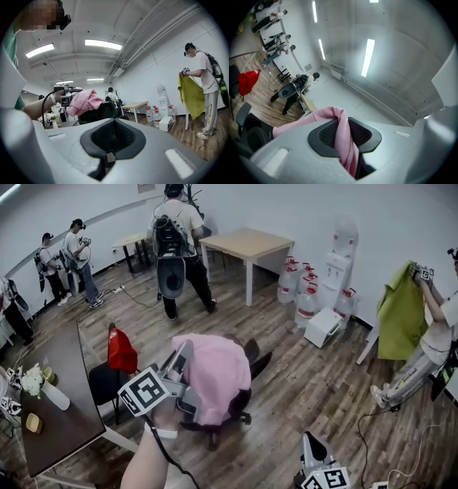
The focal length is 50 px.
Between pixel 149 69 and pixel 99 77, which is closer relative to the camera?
pixel 149 69

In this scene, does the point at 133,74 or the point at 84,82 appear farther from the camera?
the point at 84,82

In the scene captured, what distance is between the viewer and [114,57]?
9.701 feet

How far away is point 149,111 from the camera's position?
6.153 feet

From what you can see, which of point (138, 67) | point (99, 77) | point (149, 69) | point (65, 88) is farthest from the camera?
point (99, 77)

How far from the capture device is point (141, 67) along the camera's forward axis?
2.46 m

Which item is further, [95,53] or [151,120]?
[95,53]

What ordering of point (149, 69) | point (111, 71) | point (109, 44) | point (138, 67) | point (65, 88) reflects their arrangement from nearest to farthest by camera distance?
point (65, 88) < point (109, 44) < point (149, 69) < point (138, 67) < point (111, 71)

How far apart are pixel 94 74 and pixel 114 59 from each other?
6.732ft

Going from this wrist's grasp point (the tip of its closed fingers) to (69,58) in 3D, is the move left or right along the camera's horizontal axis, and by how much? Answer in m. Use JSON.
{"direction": "left", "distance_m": 2.216}

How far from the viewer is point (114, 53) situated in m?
2.72

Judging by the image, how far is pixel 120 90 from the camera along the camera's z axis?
4.58 m

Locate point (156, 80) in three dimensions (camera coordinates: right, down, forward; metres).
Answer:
(1.742, -0.501, 1.906)

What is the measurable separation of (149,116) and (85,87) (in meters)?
5.22

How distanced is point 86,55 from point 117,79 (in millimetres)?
3026

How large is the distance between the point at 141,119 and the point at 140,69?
2.51 metres

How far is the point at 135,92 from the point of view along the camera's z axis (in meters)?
3.08

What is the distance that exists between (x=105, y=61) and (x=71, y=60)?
76.88 inches

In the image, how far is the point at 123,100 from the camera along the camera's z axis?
168.80 inches

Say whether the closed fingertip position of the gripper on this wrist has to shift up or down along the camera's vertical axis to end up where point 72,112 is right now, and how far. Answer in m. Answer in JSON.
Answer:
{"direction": "down", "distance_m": 0.068}

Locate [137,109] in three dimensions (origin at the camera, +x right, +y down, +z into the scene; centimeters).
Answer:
(138.0, 107.6, 311.6)

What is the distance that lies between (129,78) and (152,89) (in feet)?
5.19

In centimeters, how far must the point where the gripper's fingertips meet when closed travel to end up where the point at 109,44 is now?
209.8

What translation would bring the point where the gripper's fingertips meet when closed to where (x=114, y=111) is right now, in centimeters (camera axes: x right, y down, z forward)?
(0.8, 11.0, 34.6)

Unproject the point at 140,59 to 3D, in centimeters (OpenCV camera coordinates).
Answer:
(133.1, -164.7, 238.4)

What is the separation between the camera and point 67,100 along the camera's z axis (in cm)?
24.2

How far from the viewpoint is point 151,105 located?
2.27 m
